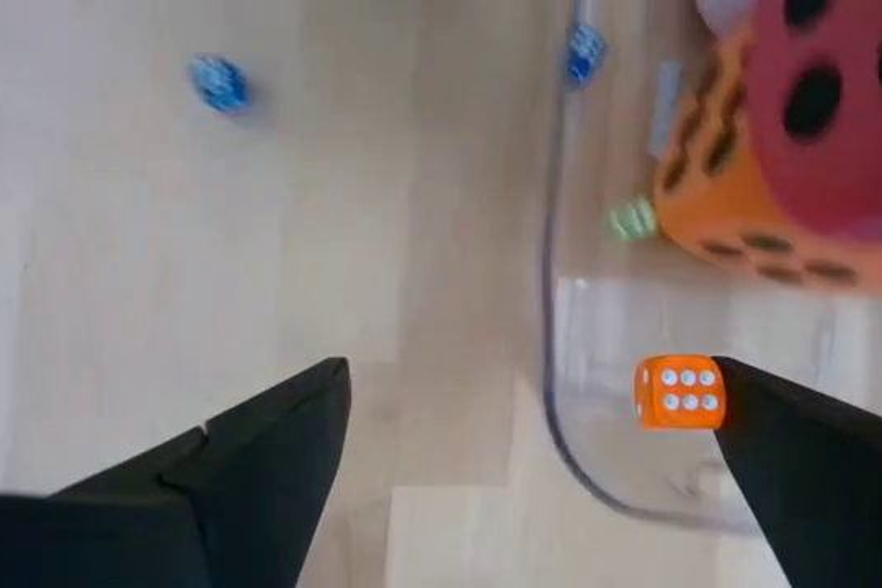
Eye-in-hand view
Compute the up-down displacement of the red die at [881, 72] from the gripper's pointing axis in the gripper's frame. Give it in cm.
6.0 cm up.
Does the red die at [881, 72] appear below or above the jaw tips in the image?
Above.
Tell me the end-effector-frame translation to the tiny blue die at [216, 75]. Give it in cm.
11.1 cm to the left, 6.2 cm up, 11.5 cm forward.
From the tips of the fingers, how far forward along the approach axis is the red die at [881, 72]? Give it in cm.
3.1 cm.
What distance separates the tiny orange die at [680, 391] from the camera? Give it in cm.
9.8 cm.
